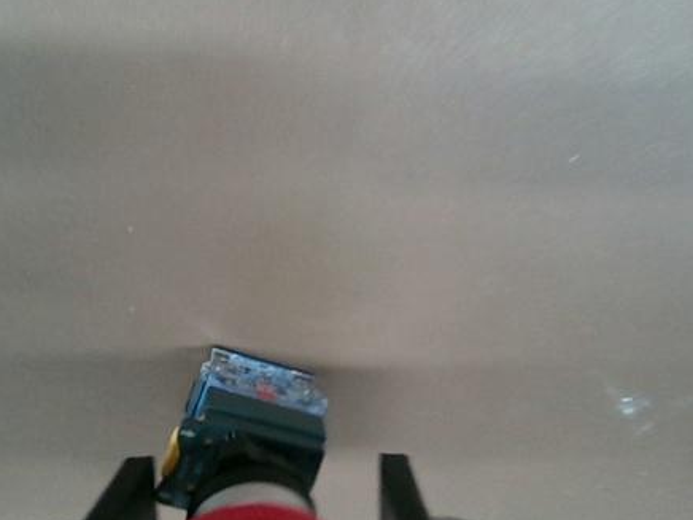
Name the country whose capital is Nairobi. Nairobi is the capital of Kenya.
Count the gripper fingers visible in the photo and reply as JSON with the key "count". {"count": 2}
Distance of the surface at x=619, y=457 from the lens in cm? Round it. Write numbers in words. Twenty-two centimetres.
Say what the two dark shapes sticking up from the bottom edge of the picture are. They are the black fingers of the gripper.
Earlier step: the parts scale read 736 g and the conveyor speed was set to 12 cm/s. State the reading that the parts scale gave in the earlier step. The parts scale read 736 g.
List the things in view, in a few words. Blue-topped dark device, red rounded object, black gripper fingers, plain greyish-brown surface
